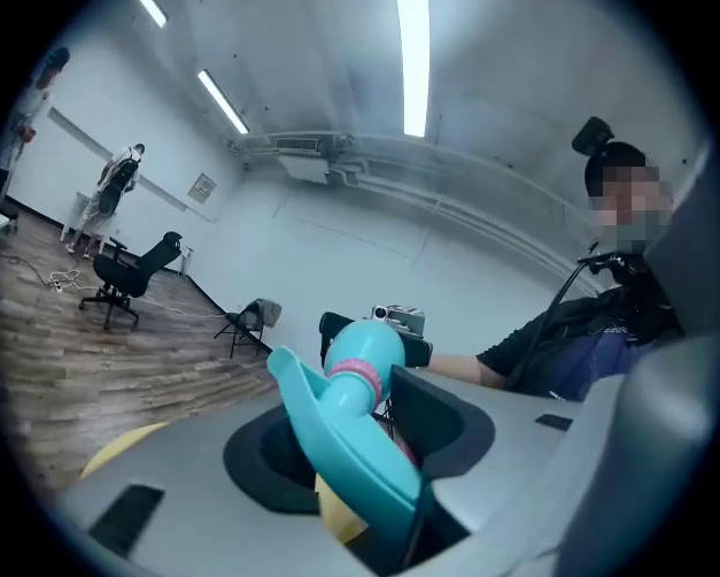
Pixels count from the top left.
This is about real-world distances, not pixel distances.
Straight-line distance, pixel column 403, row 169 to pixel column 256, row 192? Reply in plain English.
As the crow flies, pixel column 403, row 169 to pixel column 256, row 192 is 3.21 meters.

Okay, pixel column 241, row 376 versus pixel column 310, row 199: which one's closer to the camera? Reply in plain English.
Of the two, pixel column 241, row 376 and pixel column 310, row 199, the one nearest the camera is pixel column 241, row 376.

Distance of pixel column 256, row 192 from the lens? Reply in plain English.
The picture puts pixel column 256, row 192 at a depth of 3.31 meters.

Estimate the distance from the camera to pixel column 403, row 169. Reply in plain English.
The range from the camera to pixel column 403, row 169 is 2.30 meters.

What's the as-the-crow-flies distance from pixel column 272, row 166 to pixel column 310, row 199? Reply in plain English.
The Euclidean distance from pixel column 272, row 166 to pixel column 310, row 199 measures 1.69 meters.

